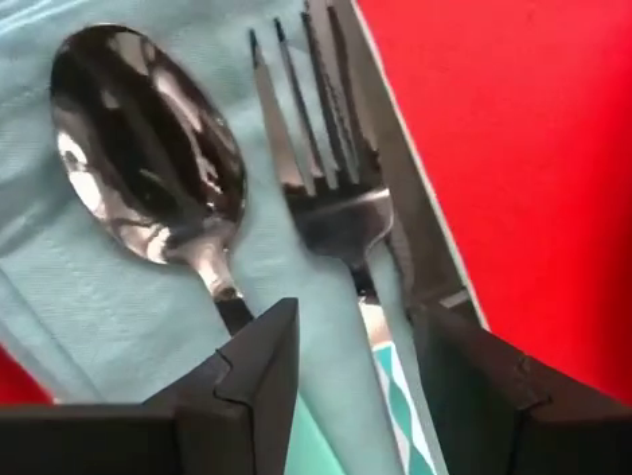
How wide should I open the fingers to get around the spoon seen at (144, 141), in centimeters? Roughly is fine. 4 cm
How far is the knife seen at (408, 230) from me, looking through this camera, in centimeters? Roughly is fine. 14 cm
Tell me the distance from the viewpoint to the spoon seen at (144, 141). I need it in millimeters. 108 mm
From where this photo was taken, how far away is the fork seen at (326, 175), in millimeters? 127 mm
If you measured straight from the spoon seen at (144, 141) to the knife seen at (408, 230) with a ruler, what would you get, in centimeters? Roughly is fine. 8 cm
